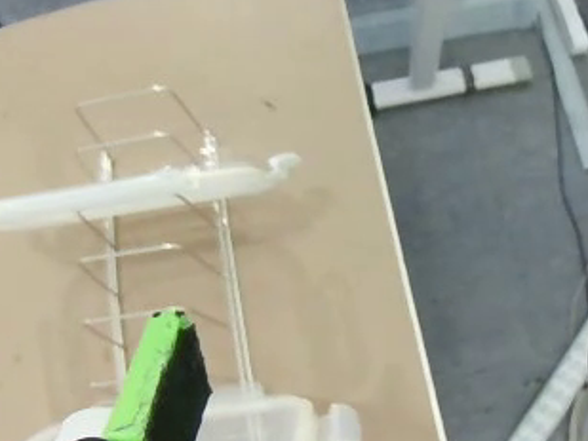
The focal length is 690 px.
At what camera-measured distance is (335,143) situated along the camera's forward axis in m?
0.561

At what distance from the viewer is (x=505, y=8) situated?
1.512m

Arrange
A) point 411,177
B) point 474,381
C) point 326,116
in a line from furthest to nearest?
point 411,177, point 474,381, point 326,116

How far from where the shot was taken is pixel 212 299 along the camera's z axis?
0.520 metres

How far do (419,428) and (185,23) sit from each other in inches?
15.83

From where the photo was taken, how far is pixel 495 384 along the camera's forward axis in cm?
128.8

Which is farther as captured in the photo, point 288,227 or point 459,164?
point 459,164

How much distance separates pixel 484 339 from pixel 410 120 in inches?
19.88

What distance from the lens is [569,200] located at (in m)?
1.405

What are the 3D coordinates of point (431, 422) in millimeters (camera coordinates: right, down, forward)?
(94, 146, 474)

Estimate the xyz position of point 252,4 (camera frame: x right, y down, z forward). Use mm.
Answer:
(-42, -196, 614)

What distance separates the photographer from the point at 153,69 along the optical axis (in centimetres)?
59.8

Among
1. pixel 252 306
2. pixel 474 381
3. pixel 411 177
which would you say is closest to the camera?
pixel 252 306

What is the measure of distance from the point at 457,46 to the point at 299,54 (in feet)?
3.529

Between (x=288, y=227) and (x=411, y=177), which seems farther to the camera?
(x=411, y=177)

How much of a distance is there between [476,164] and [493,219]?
0.131 metres

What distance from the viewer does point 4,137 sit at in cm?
58.0

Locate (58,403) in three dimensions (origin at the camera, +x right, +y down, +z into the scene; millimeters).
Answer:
(-182, 139, 496)

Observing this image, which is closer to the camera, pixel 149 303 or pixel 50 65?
pixel 149 303

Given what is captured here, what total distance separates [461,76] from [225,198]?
3.604 ft

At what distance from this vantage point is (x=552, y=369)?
1.284 meters

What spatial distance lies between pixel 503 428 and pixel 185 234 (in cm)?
94.9

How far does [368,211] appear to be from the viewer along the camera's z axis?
0.538 metres
